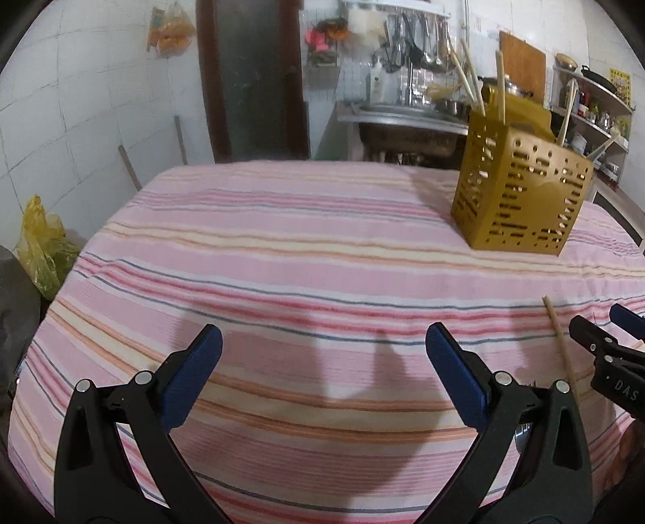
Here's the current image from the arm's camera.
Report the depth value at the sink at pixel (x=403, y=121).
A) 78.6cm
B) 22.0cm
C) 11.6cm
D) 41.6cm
A
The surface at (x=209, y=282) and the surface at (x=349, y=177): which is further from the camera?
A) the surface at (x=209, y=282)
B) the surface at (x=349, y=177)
B
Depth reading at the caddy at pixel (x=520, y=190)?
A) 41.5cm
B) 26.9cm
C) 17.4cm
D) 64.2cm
C
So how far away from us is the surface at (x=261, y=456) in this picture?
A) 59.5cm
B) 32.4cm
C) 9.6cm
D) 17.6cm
C
